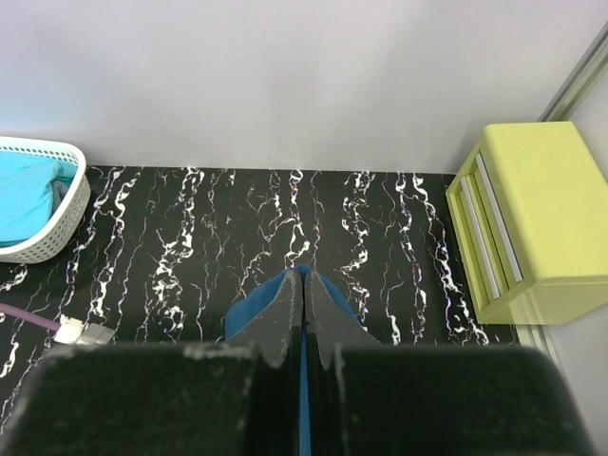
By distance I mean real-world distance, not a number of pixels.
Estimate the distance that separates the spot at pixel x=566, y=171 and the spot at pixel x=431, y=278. It's about 26.5 centimeters.
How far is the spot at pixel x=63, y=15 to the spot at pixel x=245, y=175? Approximately 38.5 centimeters.
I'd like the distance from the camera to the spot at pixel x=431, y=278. Depth: 66.3 centimeters.
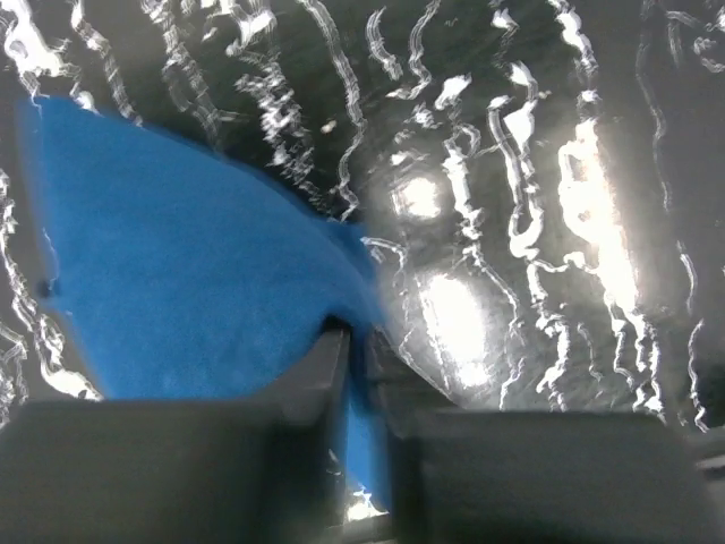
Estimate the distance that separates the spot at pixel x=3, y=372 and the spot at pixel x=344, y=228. It's about 27.6 centimeters.
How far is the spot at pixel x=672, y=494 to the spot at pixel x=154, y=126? Approximately 31.9 centimeters.
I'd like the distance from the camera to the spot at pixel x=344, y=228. Depth: 29.6 centimeters.
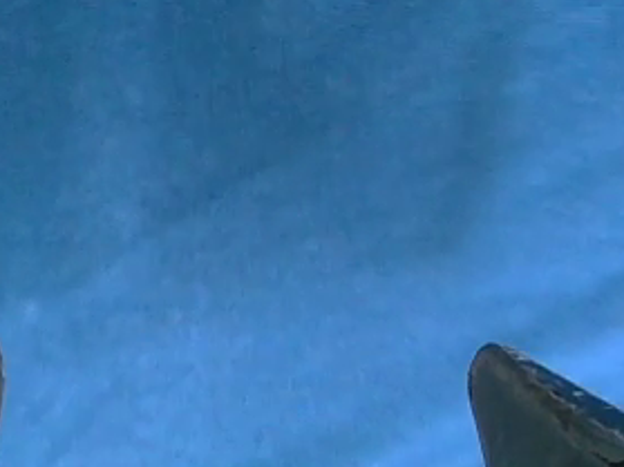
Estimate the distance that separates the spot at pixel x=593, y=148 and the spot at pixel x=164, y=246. It's about 7.9 centimeters.
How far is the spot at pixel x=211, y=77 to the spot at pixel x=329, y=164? Approximately 2.7 centimeters.
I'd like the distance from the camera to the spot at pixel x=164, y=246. Depth: 15.8 centimeters.
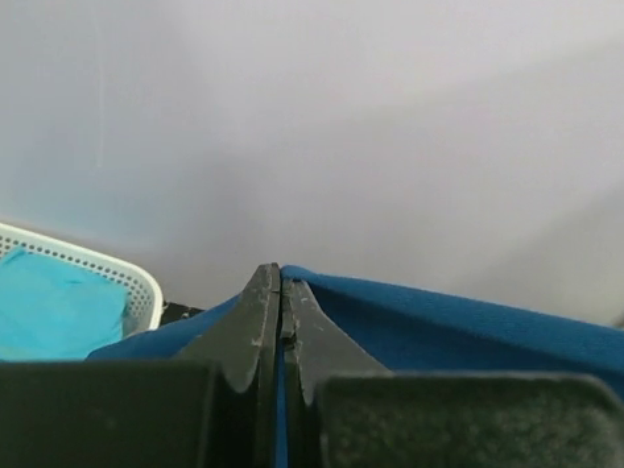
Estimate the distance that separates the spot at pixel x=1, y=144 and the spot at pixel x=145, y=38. It's about 25.5 centimeters.
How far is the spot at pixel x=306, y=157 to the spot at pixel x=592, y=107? Approximately 39.7 centimeters.
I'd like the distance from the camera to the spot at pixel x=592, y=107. Depth: 70.8 centimeters.
